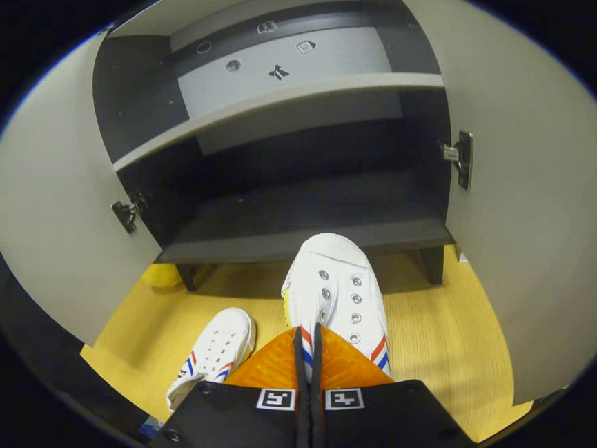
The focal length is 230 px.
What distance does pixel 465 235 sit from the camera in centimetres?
17.4

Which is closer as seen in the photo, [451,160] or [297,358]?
[297,358]

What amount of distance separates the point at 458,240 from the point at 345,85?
20.3 centimetres

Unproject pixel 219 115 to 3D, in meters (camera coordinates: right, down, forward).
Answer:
(-0.076, -0.118, 0.178)

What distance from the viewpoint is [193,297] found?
1.282ft

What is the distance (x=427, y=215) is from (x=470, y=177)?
0.374 ft

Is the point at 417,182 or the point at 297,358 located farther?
the point at 417,182

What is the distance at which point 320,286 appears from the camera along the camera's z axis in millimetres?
150

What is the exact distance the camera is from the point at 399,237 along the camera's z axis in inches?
9.26

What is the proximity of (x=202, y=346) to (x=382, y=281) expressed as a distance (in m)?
0.297

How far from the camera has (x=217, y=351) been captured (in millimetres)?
229

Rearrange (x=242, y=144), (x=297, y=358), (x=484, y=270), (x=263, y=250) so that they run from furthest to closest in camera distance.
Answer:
(x=242, y=144)
(x=263, y=250)
(x=484, y=270)
(x=297, y=358)

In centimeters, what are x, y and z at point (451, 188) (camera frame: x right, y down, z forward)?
(16.4, -4.7, 19.7)

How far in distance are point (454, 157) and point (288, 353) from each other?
0.228 metres

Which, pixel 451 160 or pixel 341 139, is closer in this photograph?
pixel 451 160

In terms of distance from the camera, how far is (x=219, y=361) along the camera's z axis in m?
0.214

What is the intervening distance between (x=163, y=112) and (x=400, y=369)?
26.71 inches

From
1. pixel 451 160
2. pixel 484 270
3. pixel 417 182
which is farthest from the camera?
pixel 417 182

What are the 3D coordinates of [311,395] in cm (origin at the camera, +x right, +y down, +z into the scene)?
(0.4, 7.6, 6.2)

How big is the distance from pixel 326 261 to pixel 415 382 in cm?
12.0

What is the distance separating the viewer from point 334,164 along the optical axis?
1.708 feet

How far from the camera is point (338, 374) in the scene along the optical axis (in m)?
0.079

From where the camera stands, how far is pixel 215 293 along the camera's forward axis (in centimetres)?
39.1
